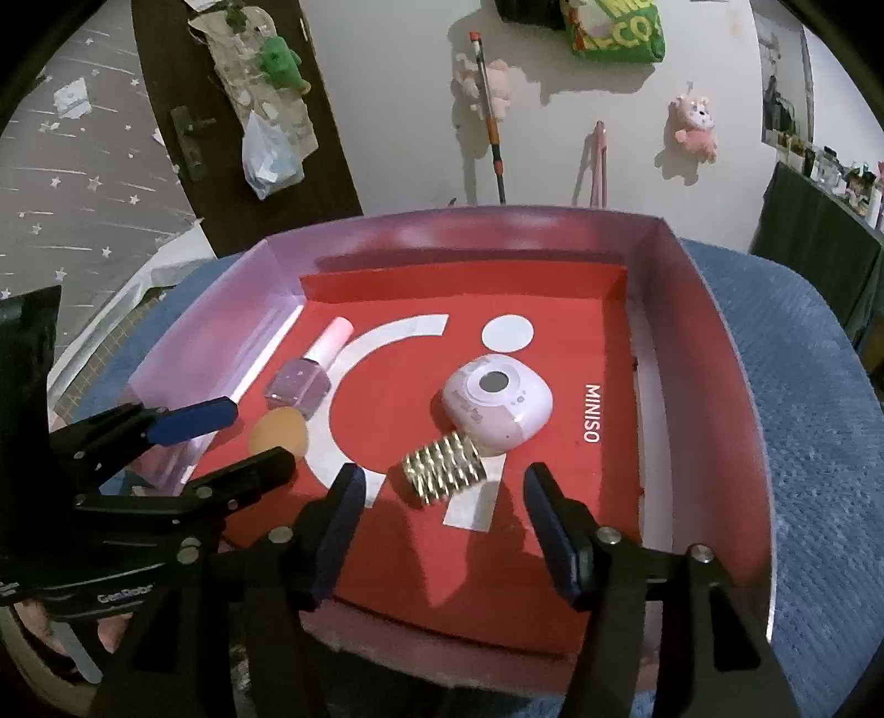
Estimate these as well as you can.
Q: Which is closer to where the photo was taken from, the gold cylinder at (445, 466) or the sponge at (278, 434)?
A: The gold cylinder.
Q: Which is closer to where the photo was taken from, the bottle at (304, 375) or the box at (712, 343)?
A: The box.
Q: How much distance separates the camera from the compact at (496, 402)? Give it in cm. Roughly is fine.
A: 15 centimetres.
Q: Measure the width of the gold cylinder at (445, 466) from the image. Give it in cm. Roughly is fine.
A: 3 centimetres.
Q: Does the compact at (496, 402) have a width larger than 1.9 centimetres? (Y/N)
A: Y.
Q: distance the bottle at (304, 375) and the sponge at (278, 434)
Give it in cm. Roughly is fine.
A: 4 centimetres.
